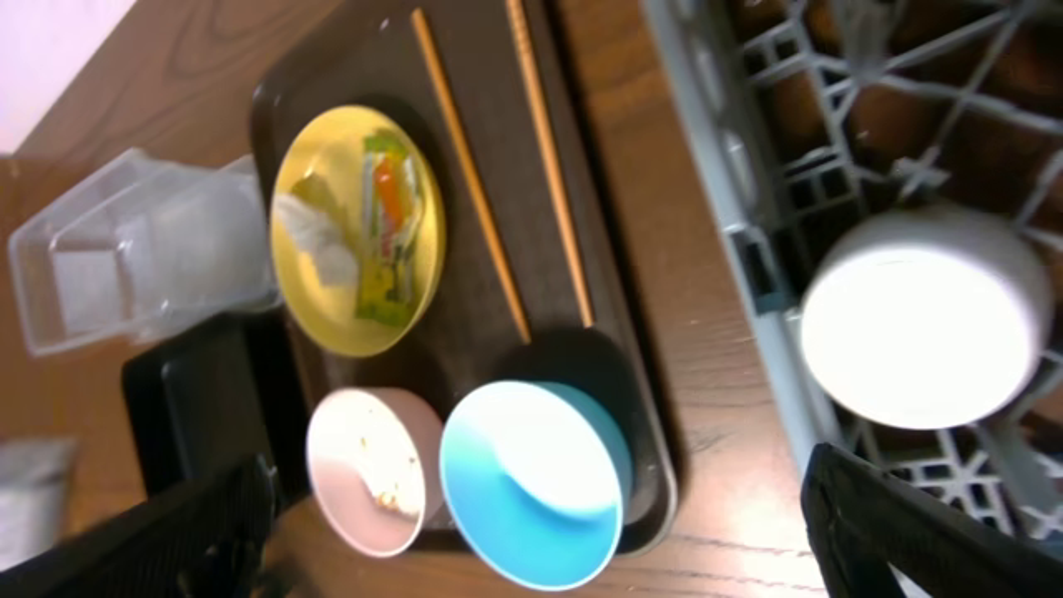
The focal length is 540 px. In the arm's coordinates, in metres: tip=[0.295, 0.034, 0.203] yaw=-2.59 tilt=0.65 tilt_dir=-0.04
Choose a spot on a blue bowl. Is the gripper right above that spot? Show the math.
Blue bowl: pixel (533, 454)
Going straight down, the gripper lands at: (752, 335)
Error right in the image: about -0.128 m
Error up in the image: about -0.088 m
Image right, in the arm's axes = (cos(yaw), sin(yaw)) = (cos(-2.59), sin(-2.59)) = (-0.852, -0.524)
Image up, in the arm's axes = (-sin(yaw), cos(yaw)) = (0.524, -0.852)
Move = error right * image right + error up * image up = -0.128 * (-0.852, -0.524) + (-0.088) * (0.524, -0.852) = (0.063, 0.142) m
New position = tip + move = (0.295, 0.034) + (0.063, 0.142) = (0.358, 0.176) m
Distance to move = sqrt(0.063^2 + 0.142^2) = 0.155 m
Lined up (within 0.02 m)? 0.155 >= 0.02, so no
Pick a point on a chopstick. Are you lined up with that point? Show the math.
Chopstick: pixel (422, 30)
Going straight down, the gripper lands at: (752, 335)
Error right in the image: about -0.213 m
Error up in the image: about 0.190 m
Image right, in the arm's axes = (cos(yaw), sin(yaw)) = (cos(-2.59), sin(-2.59)) = (-0.852, -0.524)
Image up, in the arm's axes = (-sin(yaw), cos(yaw)) = (0.524, -0.852)
Move = error right * image right + error up * image up = -0.213 * (-0.852, -0.524) + 0.190 * (0.524, -0.852) = (0.281, -0.050) m
New position = tip + move = (0.295, 0.034) + (0.281, -0.050) = (0.576, -0.016) m
Distance to move = sqrt(0.281^2 + (-0.050)^2) = 0.285 m
Lined up (within 0.02 m)? 0.285 >= 0.02, so no
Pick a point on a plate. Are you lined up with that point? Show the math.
Plate: pixel (356, 316)
Going straight down, the gripper lands at: (752, 335)
Error right in the image: about -0.267 m
Error up in the image: about -0.006 m, after correcting for the viewing angle (in raw pixels, the point is above the landing spot)
Image right, in the arm's axes = (cos(yaw), sin(yaw)) = (cos(-2.59), sin(-2.59)) = (-0.852, -0.524)
Image up, in the arm's axes = (-sin(yaw), cos(yaw)) = (0.524, -0.852)
Move = error right * image right + error up * image up = -0.267 * (-0.852, -0.524) + (-0.006) * (0.524, -0.852) = (0.224, 0.145) m
New position = tip + move = (0.295, 0.034) + (0.224, 0.145) = (0.519, 0.179) m
Distance to move = sqrt(0.224^2 + 0.145^2) = 0.267 m
Lined up (within 0.02 m)? 0.267 >= 0.02, so no
